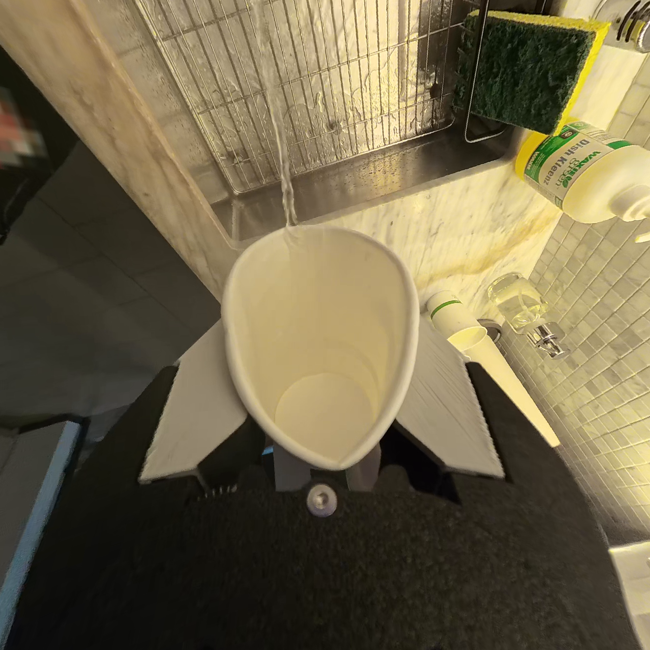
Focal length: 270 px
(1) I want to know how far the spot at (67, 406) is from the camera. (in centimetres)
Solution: 222.6
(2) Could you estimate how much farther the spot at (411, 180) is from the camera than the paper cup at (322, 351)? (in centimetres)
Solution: 25.1
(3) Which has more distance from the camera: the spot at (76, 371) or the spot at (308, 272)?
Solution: spot at (76, 371)
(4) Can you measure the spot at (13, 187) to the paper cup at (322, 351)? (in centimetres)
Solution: 84.9
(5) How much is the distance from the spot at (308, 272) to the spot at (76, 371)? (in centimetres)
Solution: 249.9
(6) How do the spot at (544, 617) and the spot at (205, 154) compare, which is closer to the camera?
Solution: spot at (544, 617)
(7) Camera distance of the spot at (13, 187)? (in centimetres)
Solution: 58.5
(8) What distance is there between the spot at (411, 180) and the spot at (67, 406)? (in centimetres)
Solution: 300.8
